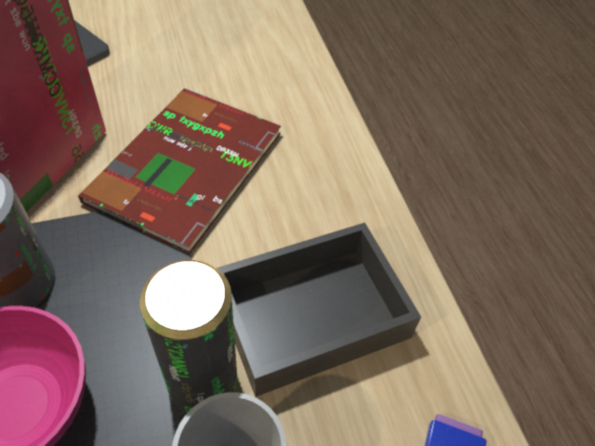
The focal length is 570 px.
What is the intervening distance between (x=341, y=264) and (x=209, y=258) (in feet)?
0.39

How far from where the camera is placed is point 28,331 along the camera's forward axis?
16.83 inches

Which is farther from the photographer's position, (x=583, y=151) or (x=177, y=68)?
(x=583, y=151)

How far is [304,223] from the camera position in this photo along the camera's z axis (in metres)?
0.54

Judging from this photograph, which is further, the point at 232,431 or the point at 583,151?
the point at 583,151

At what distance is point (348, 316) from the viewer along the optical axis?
18.84 inches

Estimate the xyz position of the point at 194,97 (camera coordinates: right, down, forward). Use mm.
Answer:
(-111, -137, 617)

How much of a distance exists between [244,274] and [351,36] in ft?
5.85

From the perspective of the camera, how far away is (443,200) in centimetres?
163.0

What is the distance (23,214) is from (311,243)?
22.4 centimetres

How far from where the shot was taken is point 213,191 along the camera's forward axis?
53.8cm

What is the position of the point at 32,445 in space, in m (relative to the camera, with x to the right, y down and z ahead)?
(-0.184, 0.155, 0.395)

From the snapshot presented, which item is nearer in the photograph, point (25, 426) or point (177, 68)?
point (25, 426)

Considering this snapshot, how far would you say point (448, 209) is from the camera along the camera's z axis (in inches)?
63.37

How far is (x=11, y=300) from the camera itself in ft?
1.44

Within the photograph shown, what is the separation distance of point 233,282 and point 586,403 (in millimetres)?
1134

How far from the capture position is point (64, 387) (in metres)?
0.42
